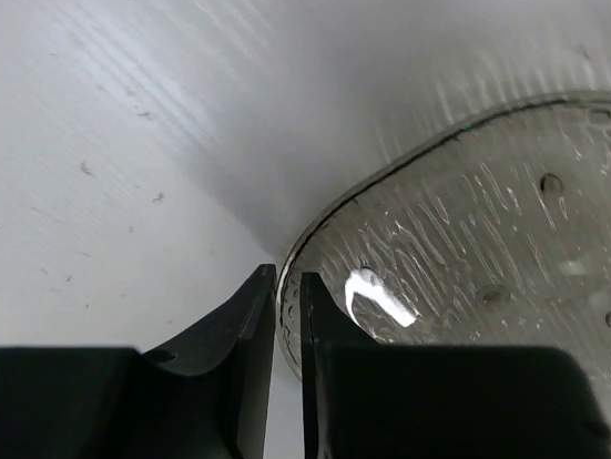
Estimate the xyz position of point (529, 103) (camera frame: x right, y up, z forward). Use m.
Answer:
(0.063, 0.036, 0.123)

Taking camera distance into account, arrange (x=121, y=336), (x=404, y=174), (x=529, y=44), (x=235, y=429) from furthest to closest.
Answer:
(x=121, y=336)
(x=404, y=174)
(x=529, y=44)
(x=235, y=429)

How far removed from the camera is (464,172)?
13.4 centimetres

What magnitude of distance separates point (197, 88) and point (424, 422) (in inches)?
4.68

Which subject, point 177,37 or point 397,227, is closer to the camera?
point 177,37

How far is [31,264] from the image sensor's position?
0.546ft

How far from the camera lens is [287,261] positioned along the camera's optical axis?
0.155 m

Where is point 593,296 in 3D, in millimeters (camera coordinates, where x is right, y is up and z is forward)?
(101, -24, 151)

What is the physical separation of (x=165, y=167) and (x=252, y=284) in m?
0.050

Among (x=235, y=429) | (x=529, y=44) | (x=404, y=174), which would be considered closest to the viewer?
(x=235, y=429)

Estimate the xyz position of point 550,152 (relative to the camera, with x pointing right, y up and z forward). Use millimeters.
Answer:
(73, 23, 129)

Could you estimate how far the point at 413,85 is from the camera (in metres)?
0.123

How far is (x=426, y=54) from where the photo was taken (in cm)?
11.9

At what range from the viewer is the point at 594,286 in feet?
0.491

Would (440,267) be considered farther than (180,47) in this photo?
Yes

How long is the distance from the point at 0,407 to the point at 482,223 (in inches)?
5.39

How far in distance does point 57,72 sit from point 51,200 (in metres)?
0.045

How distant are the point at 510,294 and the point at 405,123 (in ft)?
0.242

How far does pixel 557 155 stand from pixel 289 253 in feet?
0.294

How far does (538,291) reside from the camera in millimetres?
152

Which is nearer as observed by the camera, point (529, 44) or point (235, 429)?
point (235, 429)

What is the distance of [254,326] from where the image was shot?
9.6 centimetres

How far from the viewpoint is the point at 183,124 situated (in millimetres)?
134
